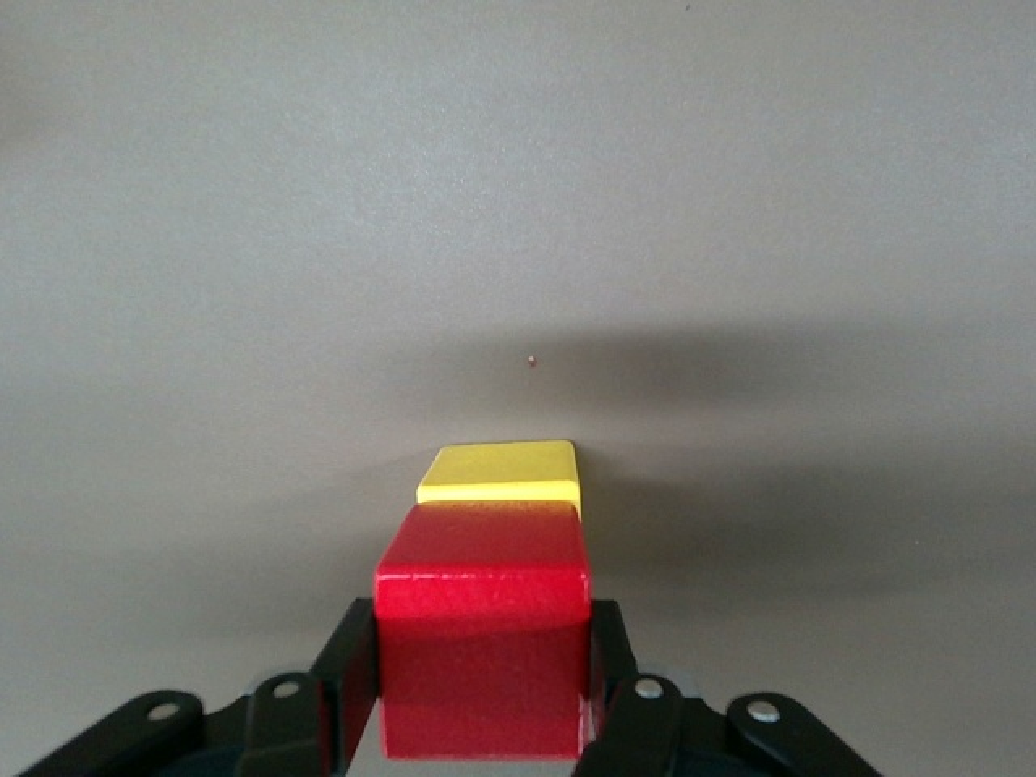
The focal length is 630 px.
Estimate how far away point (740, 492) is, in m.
0.239
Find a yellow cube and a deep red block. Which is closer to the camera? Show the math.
Yellow cube: at (499, 475), depth ≈ 19.9 cm
Deep red block: at (484, 649), depth ≈ 14.5 cm
Compare the depths: 14.5 < 19.9
Answer: deep red block
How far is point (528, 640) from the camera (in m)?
0.144
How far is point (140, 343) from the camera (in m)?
0.232
